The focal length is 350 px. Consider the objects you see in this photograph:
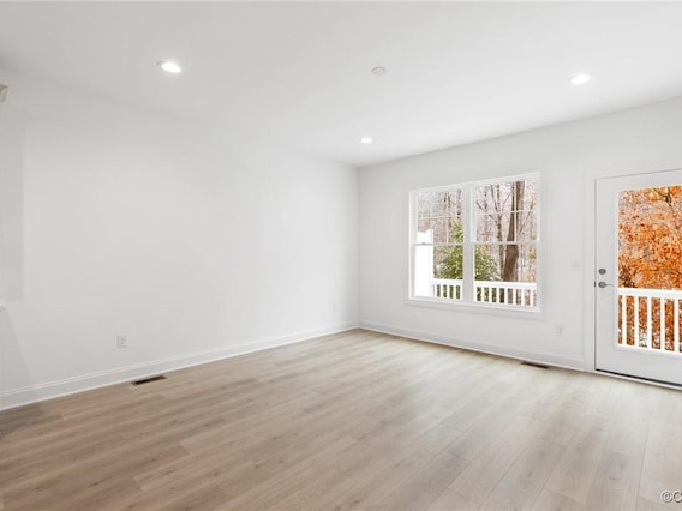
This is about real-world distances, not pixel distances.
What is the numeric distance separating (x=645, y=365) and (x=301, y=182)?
4651 mm

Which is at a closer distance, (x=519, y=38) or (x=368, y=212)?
(x=519, y=38)

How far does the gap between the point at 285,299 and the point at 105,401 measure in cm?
239

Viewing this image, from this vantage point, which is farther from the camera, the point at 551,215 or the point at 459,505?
the point at 551,215

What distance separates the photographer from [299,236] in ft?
17.2

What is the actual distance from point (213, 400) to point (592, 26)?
159 inches

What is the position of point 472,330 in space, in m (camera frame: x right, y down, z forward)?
(1.79, 1.02, 4.69)

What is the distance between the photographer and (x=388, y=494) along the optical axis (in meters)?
1.86

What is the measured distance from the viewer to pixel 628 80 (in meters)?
2.95

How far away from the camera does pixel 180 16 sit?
2263mm

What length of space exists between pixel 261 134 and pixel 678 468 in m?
4.81

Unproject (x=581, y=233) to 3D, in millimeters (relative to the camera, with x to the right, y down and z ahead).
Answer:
(2694, -247, 3821)

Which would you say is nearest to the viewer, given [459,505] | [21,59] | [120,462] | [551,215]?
[459,505]

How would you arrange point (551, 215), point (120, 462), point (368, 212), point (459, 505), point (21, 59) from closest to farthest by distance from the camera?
point (459, 505)
point (120, 462)
point (21, 59)
point (551, 215)
point (368, 212)

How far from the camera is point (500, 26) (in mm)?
2291

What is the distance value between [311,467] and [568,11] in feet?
10.6

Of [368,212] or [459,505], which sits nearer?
[459,505]

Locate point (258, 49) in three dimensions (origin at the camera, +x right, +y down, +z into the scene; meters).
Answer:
(-0.60, -1.52, 2.60)

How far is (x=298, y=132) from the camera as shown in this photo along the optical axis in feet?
14.3

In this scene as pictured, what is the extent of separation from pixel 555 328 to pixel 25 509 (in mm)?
4651

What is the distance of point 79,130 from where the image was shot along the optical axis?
335 cm

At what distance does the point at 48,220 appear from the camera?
318 centimetres

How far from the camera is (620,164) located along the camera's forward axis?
356cm
